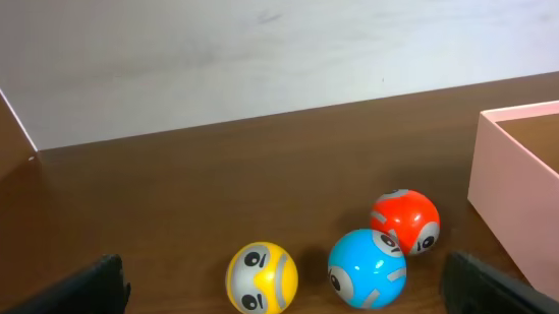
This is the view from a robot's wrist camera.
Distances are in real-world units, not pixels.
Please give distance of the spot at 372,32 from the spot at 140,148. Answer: 46.0 cm
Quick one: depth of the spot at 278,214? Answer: 37.7 cm
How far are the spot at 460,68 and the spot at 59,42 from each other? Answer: 71.3 cm
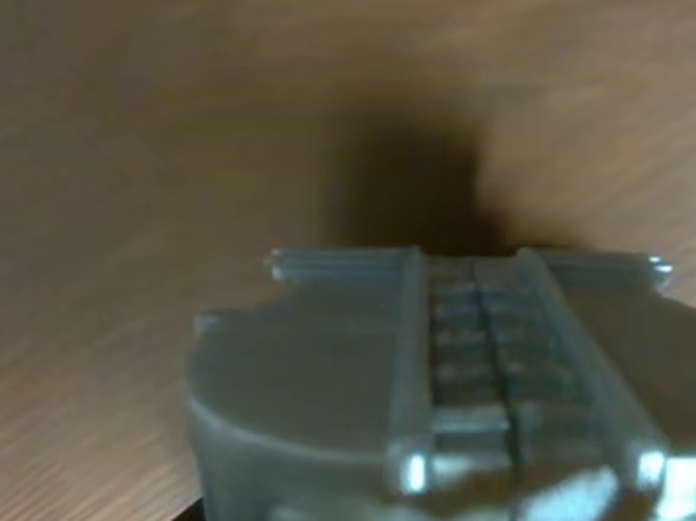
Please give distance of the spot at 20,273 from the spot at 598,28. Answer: 11.9 cm
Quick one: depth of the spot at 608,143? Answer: 9.2 cm
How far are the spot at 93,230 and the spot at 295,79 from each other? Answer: 5.2 cm
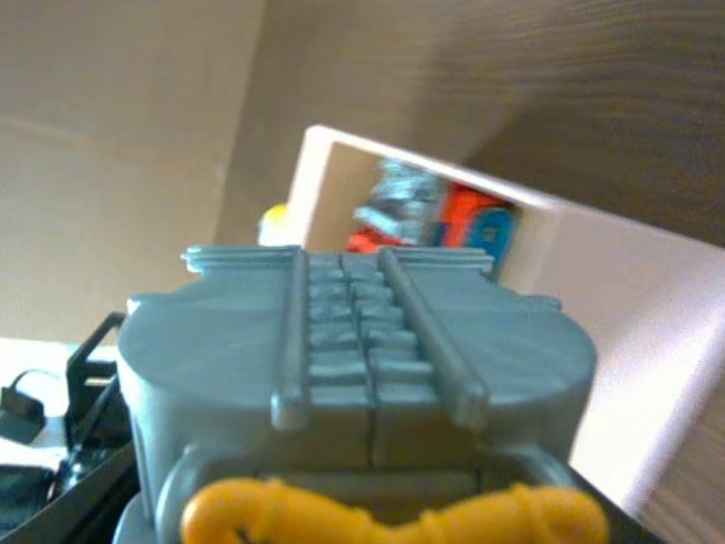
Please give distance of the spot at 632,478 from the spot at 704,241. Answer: 9.5 cm
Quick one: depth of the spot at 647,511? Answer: 19.5 cm
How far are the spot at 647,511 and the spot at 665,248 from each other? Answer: 10.1 cm
